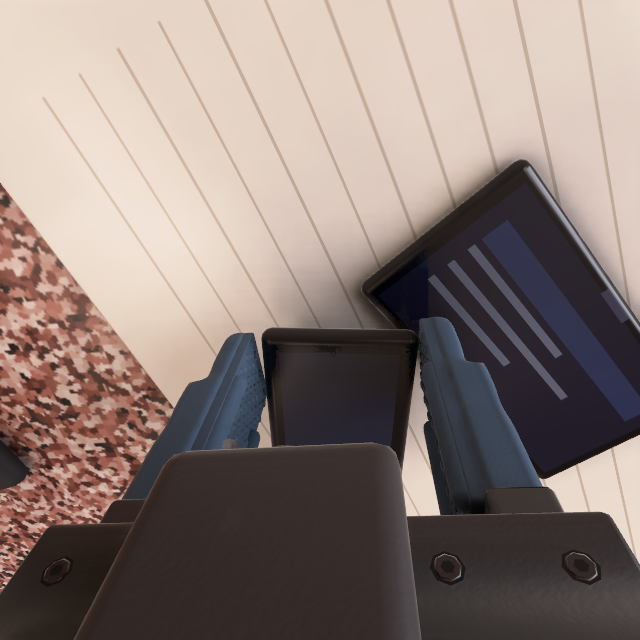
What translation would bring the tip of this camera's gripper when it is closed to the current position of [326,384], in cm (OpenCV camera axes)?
(-0.5, 0.9, -0.3)

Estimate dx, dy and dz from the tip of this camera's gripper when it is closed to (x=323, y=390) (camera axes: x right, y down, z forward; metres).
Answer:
(-0.006, 0.012, -0.002)

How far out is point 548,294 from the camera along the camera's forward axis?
16.4 centimetres

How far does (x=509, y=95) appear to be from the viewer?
140 millimetres

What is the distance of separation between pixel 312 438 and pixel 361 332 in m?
0.051

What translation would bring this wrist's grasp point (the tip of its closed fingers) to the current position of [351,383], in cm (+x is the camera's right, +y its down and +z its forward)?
(0.4, 0.9, -0.4)

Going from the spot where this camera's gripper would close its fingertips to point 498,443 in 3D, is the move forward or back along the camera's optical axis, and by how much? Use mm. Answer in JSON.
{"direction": "back", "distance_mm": 66}

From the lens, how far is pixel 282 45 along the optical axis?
0.455ft

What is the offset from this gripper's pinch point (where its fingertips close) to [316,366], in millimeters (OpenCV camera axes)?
(-8, 2, -7)

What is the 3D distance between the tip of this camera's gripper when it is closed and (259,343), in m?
0.050

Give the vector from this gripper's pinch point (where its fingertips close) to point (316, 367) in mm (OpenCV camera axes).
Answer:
(-8, 3, -7)

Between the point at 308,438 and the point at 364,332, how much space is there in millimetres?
52

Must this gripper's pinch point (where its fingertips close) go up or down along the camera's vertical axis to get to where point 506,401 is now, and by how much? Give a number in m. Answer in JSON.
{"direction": "down", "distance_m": 0.022}

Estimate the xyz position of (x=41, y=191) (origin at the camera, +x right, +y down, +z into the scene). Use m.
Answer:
(-0.110, -0.051, 0.168)

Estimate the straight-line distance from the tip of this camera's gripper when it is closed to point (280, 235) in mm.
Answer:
54

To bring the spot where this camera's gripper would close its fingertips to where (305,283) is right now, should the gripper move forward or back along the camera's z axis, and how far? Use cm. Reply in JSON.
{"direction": "forward", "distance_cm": 2.1}

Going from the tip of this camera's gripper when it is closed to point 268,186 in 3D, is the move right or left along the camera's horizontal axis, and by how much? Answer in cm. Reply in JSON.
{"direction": "left", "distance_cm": 2.6}

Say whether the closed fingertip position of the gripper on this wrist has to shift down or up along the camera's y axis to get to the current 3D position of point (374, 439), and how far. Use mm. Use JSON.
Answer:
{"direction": "down", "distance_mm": 33}

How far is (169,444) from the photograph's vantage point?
0.106 metres

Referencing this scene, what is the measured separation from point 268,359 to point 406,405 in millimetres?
54
